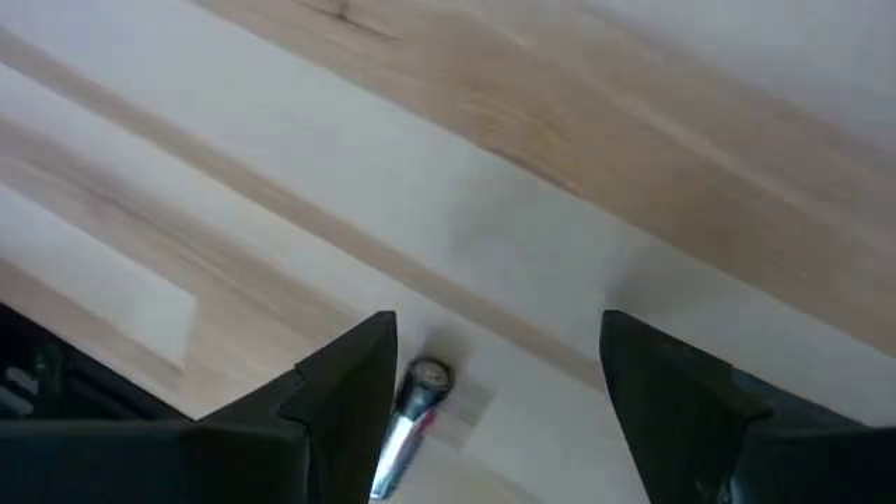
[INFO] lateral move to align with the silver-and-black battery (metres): 0.018 left
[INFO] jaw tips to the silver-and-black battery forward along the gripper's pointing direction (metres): 0.013
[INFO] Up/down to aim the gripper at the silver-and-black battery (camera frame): down
